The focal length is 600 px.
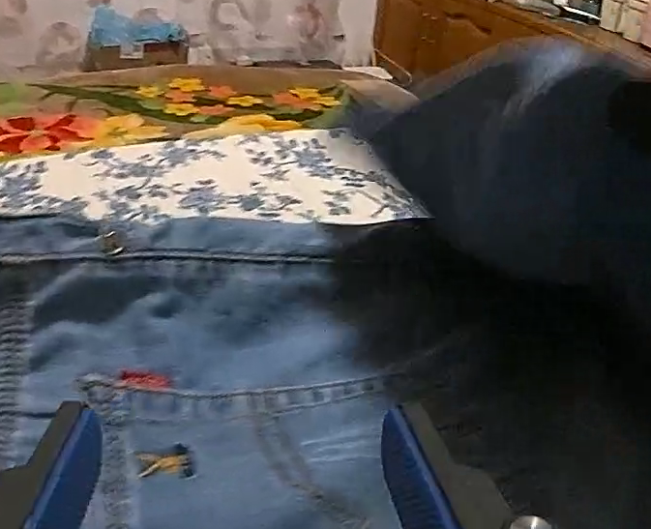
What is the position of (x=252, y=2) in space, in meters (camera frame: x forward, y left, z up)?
(2.038, 0.247, 0.967)

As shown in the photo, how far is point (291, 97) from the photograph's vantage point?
137.4cm

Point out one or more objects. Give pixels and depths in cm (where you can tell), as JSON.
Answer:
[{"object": "cluttered wooden sideboard", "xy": [455, 21], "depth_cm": 191.7}, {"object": "pant leg", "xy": [588, 278]}]

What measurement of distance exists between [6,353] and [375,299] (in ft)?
0.564

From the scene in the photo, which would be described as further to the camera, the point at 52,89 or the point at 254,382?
the point at 52,89

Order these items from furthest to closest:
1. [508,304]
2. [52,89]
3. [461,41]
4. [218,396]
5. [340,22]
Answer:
[340,22] → [461,41] → [52,89] → [508,304] → [218,396]

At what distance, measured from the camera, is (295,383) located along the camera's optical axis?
0.240 meters

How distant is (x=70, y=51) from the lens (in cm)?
186.1

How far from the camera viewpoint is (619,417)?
0.244 meters

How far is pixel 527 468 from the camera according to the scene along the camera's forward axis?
0.225 m

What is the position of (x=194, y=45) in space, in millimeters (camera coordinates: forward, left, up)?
(2049, 465, 806)

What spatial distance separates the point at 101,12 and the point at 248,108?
3.183 ft

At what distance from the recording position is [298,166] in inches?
17.88

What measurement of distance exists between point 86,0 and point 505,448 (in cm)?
204.4

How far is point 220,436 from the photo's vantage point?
21.2 centimetres

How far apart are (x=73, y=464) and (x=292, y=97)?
1352mm

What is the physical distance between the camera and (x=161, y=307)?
248 millimetres

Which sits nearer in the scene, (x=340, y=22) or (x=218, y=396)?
(x=218, y=396)
